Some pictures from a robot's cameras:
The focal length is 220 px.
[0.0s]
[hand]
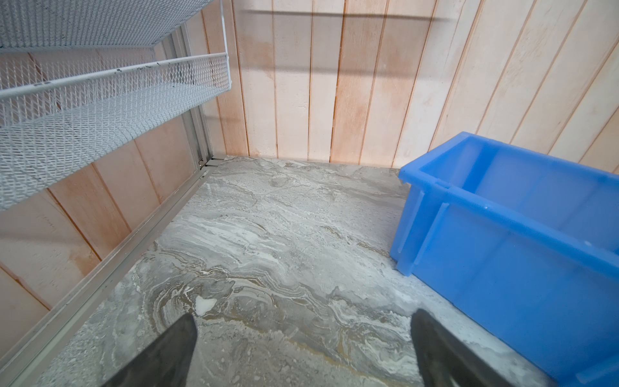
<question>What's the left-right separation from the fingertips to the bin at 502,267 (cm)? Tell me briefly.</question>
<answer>Something like 15.7 cm to the right.</answer>
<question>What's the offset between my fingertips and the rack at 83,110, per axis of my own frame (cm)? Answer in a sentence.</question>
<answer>The fingertips need to go 14.3 cm to the left, 7.2 cm up and 9.1 cm forward.</answer>
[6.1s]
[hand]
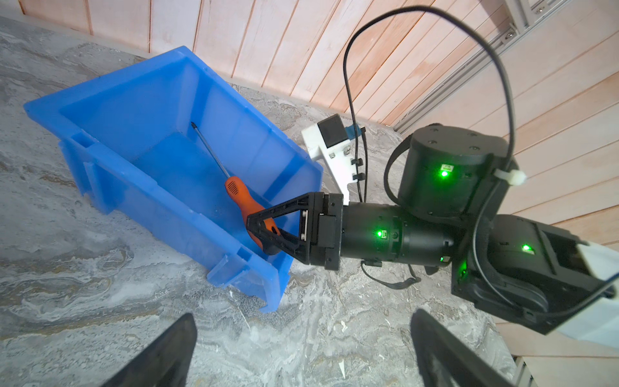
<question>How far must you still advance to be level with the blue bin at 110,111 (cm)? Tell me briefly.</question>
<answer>Around 14.4 cm forward.</answer>
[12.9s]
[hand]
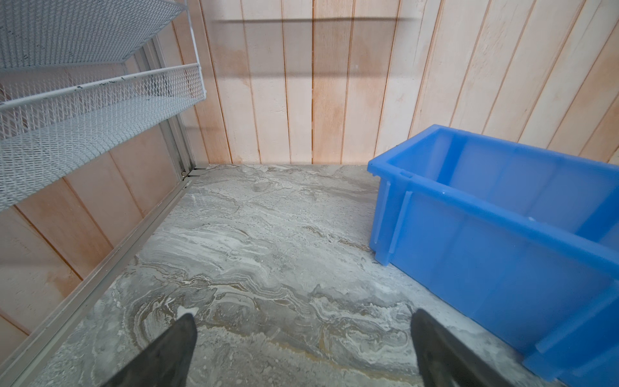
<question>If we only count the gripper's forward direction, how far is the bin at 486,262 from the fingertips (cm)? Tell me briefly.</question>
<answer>6.8 cm.</answer>
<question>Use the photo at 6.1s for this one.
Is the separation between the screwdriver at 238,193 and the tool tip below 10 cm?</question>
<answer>No.</answer>
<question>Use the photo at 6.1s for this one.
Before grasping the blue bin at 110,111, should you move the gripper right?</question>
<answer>No.</answer>
